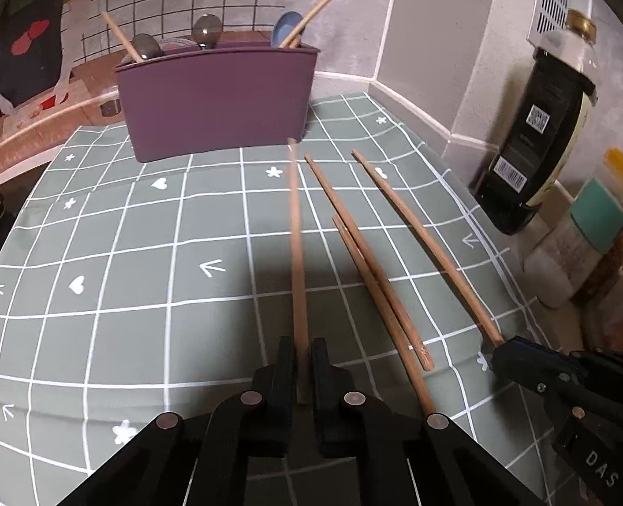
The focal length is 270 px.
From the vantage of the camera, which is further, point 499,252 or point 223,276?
point 499,252

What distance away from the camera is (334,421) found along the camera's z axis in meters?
0.069

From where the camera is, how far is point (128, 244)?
0.157m

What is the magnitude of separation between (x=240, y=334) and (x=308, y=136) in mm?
236

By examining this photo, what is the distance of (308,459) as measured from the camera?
92 mm

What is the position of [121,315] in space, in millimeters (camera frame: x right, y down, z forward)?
(-108, 34, 123)

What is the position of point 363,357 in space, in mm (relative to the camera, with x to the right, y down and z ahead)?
(27, 53, 130)

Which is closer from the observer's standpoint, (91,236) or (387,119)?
(91,236)

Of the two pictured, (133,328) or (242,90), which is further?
(242,90)

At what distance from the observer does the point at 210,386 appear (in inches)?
4.26

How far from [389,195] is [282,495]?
22.6 centimetres

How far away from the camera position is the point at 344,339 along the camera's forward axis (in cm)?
13.5

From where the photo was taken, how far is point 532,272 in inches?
7.14

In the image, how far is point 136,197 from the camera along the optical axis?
188 mm

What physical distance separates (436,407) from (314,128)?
30.5 cm

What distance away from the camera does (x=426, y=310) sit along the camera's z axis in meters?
0.155

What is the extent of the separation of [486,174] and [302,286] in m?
0.223

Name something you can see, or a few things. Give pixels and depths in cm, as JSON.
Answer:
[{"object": "holder", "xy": [215, 101], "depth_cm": 20.7}, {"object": "mat", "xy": [122, 249], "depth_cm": 15.4}]
